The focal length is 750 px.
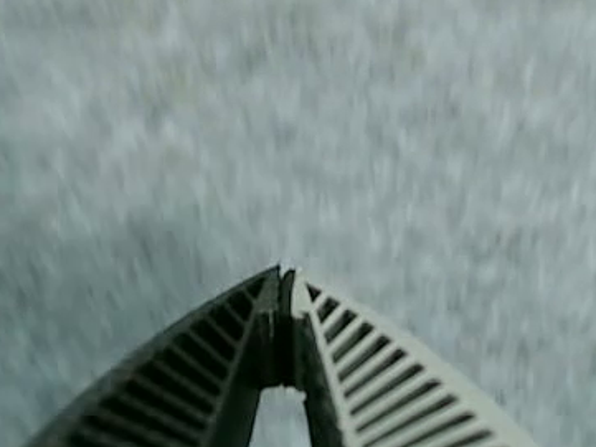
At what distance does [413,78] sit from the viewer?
194 mm

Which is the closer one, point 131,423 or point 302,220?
point 131,423

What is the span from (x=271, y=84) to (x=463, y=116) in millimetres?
50

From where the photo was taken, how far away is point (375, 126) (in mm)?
188

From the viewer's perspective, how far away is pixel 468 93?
0.191m

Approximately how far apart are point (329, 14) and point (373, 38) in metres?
0.015

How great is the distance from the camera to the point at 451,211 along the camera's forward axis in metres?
0.178

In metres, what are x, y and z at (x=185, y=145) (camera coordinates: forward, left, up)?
(0.187, 0.028, 0.019)

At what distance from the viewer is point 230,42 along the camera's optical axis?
0.656ft

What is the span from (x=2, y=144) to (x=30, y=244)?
0.030m

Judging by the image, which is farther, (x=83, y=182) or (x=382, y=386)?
(x=83, y=182)

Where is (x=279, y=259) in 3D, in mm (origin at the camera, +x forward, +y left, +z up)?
(175, 4, -8)

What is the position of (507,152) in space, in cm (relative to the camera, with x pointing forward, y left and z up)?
(18.3, -5.2, 1.7)

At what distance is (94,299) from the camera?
172 millimetres

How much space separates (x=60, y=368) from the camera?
0.167 meters

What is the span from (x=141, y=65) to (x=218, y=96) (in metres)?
0.023

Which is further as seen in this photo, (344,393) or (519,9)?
(519,9)

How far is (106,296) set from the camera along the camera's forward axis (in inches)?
6.79

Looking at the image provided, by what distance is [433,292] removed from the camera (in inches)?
6.75

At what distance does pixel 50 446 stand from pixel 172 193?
10.0 cm

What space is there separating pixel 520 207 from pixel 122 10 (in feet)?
0.386
